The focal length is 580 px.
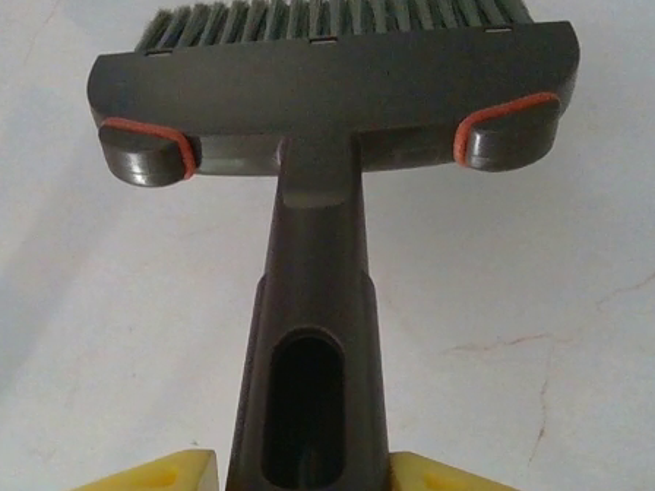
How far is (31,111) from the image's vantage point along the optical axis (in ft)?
1.54

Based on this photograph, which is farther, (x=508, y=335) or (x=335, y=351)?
(x=508, y=335)

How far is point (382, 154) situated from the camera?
15.0 cm

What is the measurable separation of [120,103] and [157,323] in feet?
0.57

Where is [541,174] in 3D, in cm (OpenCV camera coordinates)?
(8.7, -2.9, 24.1)

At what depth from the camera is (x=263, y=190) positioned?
31.1cm

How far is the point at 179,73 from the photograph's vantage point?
0.17m

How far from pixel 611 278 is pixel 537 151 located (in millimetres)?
89

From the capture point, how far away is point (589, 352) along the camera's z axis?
20.7 cm

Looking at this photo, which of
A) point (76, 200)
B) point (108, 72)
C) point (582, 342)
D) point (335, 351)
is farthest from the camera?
point (76, 200)

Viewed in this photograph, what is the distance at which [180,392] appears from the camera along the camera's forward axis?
287 millimetres

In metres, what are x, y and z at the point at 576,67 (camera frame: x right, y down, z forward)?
(0.067, -0.048, 0.161)

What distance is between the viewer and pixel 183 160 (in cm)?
15.4

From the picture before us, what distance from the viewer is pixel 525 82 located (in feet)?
0.51

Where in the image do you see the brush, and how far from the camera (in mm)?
(332,69), 167 mm

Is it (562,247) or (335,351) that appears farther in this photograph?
(562,247)

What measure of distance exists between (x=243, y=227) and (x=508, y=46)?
17.6 centimetres

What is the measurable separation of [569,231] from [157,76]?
16.1 centimetres
